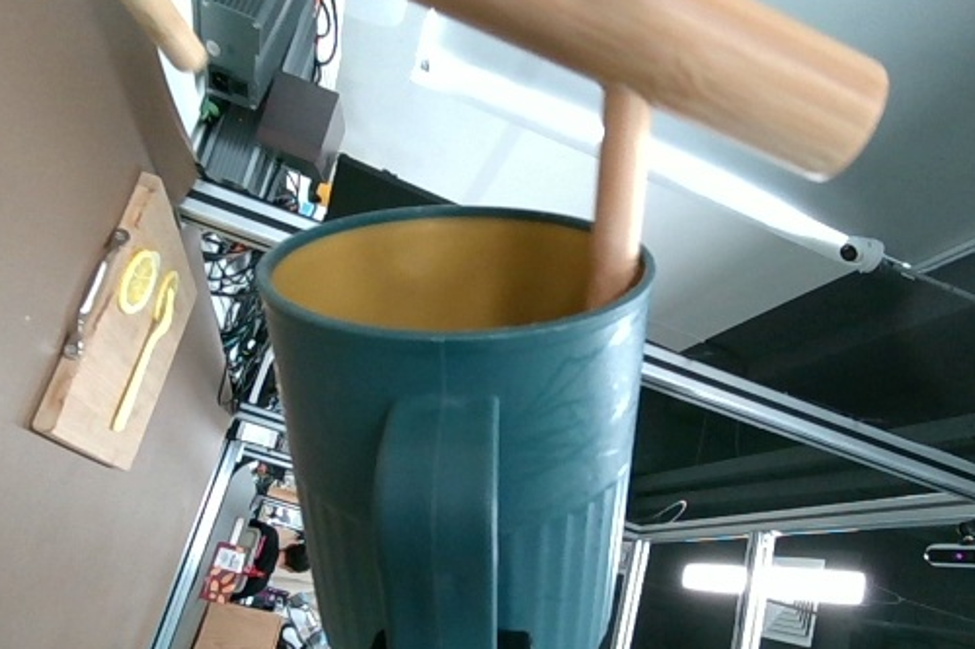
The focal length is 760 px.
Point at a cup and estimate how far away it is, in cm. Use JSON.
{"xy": [461, 398], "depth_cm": 11.7}
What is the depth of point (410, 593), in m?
0.113
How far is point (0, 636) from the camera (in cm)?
69.4
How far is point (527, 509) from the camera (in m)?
0.128
